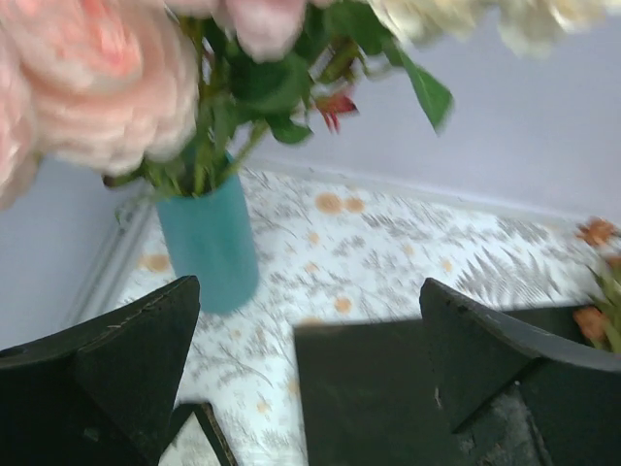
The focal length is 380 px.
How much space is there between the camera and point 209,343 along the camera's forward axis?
0.453 meters

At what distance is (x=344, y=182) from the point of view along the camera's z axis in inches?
23.90

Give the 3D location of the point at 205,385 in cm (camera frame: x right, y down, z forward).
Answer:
(-12.1, 16.9, 42.7)

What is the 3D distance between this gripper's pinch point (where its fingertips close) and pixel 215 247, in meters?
0.224

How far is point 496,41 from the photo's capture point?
403 millimetres

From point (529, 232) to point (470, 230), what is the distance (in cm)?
9.8

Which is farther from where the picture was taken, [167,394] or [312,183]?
[312,183]

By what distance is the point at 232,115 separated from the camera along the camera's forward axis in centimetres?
23.7

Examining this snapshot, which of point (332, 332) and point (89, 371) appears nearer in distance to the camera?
point (89, 371)

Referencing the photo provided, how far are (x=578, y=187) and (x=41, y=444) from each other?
0.672 meters

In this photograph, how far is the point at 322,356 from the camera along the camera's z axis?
17.80 inches

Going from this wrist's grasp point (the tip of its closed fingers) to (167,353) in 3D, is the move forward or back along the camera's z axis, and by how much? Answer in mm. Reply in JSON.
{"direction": "back", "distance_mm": 33}

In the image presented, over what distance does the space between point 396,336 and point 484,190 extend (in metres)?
0.284

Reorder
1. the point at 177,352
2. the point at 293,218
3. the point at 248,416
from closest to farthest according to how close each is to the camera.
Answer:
the point at 177,352 → the point at 248,416 → the point at 293,218

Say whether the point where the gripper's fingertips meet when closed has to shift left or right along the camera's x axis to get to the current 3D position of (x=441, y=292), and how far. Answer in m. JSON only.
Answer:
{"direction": "right", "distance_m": 0.045}

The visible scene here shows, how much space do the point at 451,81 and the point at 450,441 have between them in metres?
0.416

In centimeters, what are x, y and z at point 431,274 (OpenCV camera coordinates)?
(16.8, 5.3, 53.2)

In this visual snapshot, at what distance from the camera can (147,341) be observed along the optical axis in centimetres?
10.3

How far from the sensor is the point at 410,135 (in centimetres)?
52.8

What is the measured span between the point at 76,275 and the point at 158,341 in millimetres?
453

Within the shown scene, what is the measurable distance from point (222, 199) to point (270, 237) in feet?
0.743

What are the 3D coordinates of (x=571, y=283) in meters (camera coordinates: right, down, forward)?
(0.378, 0.069, 0.546)

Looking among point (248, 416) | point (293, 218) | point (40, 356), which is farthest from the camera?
point (293, 218)

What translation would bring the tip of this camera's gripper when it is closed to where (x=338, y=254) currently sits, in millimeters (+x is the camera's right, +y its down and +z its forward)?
(39, 6, 385)

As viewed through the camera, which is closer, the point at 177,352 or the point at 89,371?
the point at 89,371

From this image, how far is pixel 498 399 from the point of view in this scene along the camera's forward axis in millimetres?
86

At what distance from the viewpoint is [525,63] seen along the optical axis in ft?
1.372
